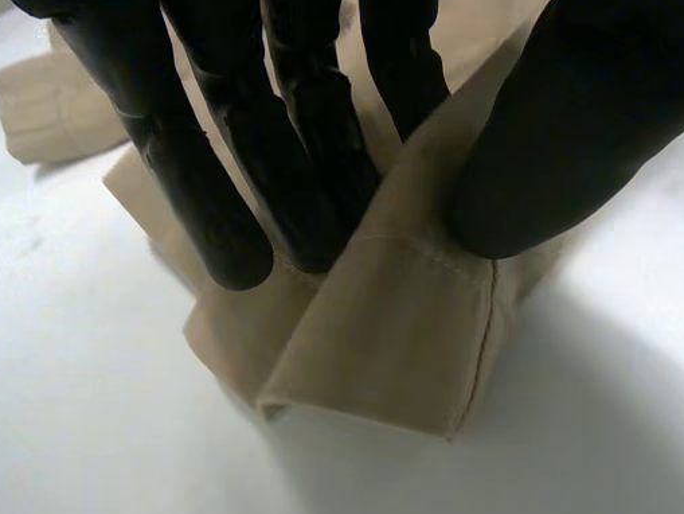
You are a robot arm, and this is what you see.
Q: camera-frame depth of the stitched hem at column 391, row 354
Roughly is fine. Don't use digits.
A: Eleven centimetres.
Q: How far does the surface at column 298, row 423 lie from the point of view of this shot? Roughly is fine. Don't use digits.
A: Fourteen centimetres.
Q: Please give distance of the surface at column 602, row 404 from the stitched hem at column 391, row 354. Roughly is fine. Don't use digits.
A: Five centimetres.
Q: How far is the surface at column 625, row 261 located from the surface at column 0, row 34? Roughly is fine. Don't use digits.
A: Seventy centimetres.
